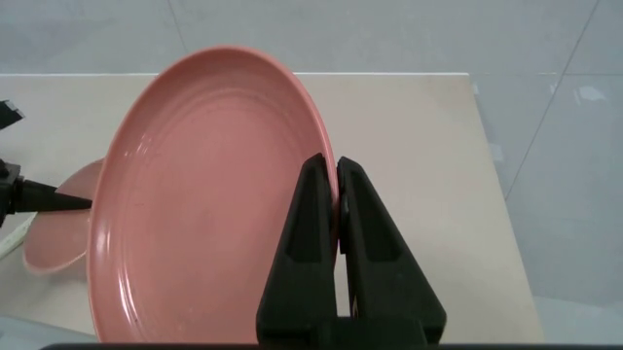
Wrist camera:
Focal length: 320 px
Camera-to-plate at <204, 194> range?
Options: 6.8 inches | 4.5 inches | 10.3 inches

6.8 inches

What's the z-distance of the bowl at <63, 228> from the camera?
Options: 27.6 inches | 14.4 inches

14.4 inches

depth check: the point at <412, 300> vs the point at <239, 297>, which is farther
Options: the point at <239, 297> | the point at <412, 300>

the point at <239, 297>

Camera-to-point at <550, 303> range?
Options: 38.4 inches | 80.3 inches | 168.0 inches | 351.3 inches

38.4 inches

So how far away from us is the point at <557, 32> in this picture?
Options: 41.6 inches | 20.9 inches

20.9 inches

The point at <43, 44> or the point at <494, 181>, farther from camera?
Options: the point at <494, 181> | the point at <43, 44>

the point at <43, 44>

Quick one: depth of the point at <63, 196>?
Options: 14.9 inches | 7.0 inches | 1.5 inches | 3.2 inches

14.9 inches

